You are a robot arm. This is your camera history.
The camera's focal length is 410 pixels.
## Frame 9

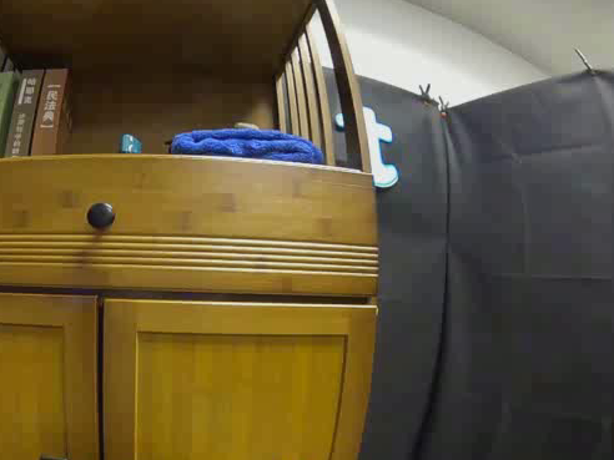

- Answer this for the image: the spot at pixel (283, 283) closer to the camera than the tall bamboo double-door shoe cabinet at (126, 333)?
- nope
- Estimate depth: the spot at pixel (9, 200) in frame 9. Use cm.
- approximately 29.4 centimetres
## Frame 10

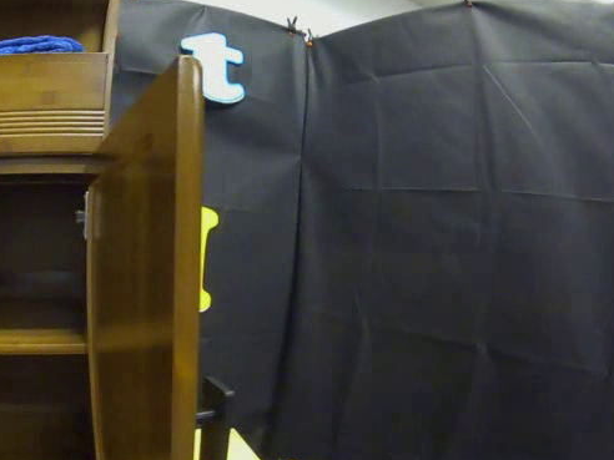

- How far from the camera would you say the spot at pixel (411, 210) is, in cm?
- approximately 94.1 centimetres
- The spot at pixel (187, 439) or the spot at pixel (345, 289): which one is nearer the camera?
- the spot at pixel (187, 439)
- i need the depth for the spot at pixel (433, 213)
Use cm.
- approximately 89.8 centimetres
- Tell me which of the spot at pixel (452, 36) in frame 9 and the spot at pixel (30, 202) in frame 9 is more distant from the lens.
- the spot at pixel (452, 36) in frame 9
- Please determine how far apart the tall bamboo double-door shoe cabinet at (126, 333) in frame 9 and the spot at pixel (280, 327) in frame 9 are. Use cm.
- approximately 13.6 centimetres
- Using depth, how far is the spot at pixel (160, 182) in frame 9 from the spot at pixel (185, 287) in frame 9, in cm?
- approximately 11.4 centimetres
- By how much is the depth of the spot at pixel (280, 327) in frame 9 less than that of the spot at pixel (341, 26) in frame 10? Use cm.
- 104.4 centimetres
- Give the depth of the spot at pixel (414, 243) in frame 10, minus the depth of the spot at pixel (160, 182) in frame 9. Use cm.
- 57.0 centimetres
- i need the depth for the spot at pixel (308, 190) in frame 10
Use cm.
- approximately 118.0 centimetres
